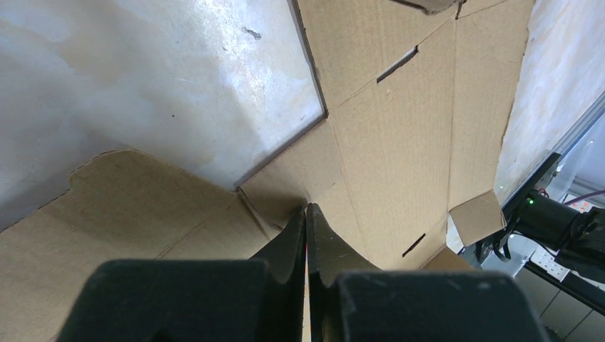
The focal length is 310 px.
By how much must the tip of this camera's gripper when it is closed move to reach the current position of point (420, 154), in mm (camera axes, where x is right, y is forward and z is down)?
(73, 50, -30)

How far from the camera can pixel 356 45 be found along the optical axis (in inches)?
4.94

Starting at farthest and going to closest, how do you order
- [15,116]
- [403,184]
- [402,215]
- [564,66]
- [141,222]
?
[564,66], [402,215], [403,184], [141,222], [15,116]

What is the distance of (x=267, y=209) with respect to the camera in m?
0.14

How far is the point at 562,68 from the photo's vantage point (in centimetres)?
30.5

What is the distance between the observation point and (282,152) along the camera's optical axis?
0.13 m

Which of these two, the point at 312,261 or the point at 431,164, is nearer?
the point at 312,261

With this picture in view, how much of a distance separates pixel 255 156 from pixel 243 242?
0.136 feet

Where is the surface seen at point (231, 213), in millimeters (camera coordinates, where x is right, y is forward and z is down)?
(-31, 125, 17)

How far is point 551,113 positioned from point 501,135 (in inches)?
5.92

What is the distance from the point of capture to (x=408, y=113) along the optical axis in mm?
171

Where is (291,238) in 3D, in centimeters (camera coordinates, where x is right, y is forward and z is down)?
(-0.5, 9.9, 2.2)

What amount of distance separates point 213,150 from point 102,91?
0.04 metres

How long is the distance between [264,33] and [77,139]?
6.3cm

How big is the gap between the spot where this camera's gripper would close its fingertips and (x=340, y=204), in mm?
28

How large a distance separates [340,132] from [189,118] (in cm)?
7.0

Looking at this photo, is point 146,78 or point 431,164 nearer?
point 146,78

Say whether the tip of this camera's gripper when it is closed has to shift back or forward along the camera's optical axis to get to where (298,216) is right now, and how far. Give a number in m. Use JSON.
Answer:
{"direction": "back", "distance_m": 0.024}

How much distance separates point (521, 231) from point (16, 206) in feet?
1.74

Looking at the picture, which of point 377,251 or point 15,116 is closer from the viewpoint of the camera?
point 15,116

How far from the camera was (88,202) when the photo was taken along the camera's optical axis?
9.0 centimetres

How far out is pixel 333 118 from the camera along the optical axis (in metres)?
0.14

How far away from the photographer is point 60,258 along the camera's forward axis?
0.09 meters

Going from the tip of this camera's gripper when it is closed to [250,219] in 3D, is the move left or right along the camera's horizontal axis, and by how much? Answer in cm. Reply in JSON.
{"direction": "left", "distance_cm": 2.5}

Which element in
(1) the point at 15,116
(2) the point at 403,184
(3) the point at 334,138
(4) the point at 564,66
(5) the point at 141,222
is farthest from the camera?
(4) the point at 564,66

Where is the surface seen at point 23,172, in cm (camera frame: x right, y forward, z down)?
(-7.3, 7.8, 0.0)

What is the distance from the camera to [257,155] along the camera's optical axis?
12.2 cm
